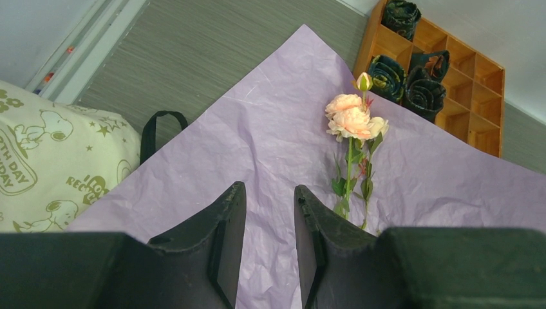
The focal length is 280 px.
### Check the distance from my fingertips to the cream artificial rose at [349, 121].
Something like 328 mm.

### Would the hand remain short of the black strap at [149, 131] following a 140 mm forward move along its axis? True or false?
true

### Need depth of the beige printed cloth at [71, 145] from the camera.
It's 291 mm away.

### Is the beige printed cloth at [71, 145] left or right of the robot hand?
It's left for the beige printed cloth at [71, 145].

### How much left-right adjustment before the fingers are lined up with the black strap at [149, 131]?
166 mm left to line up with the black strap at [149, 131].

